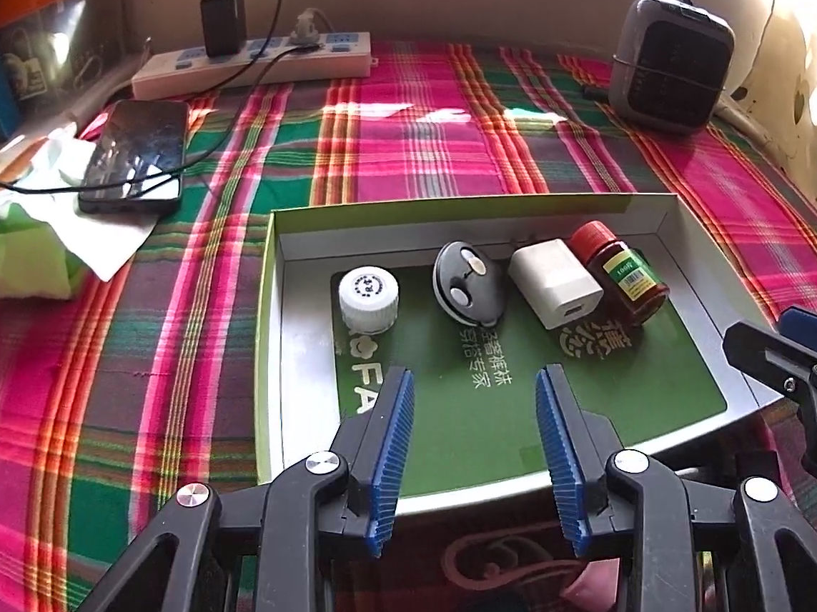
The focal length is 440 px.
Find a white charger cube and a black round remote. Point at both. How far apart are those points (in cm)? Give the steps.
White charger cube: pixel (555, 283), depth ≈ 20.7 cm
Black round remote: pixel (469, 285), depth ≈ 20.2 cm
Gap across the image ≈ 4.1 cm
Depth gap = 20.7 - 20.2 = 0.5 cm
Total distance = sqrt(gap across the image^2 + depth gap^2) = sqrt(4.1^2 + 0.5^2) = 4.1 cm
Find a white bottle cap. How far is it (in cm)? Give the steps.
Pixel: (367, 299)
Edge pixels: (368, 266), (368, 335)
Size in pixels = 335 - 266 = 69 px
Physical size ≈ 3.2 cm
Distance from the camera = focal length * physical size / size in pixels = 440 * 3.2 / 69 = 20.4 cm
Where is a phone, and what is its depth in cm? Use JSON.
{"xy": [134, 166], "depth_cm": 22.8}
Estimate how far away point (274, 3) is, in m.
0.438
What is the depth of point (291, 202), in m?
0.251
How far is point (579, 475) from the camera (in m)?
0.076
